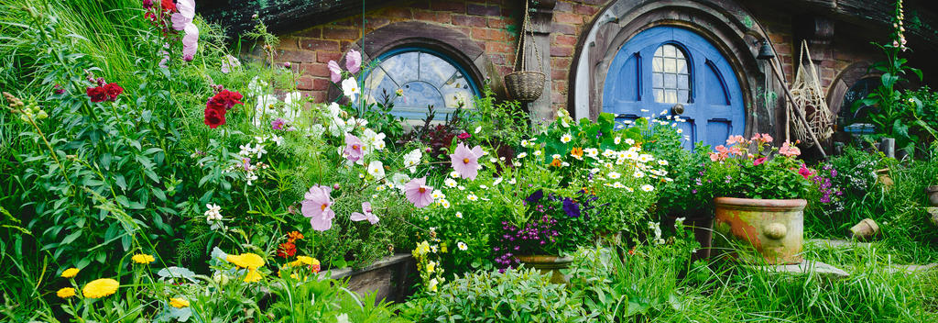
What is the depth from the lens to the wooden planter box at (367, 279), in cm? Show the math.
Edge pixels: (330, 278), (413, 258)
Physical span across the view ≈ 36.7 cm
Apparent span = √((413 - 330)² + (278 - 258)²) = 85 px
Focal length ≈ 500 px
Depth = focal length · physical span / apparent span = 500 · 36.7 / 85 = 215.9 cm
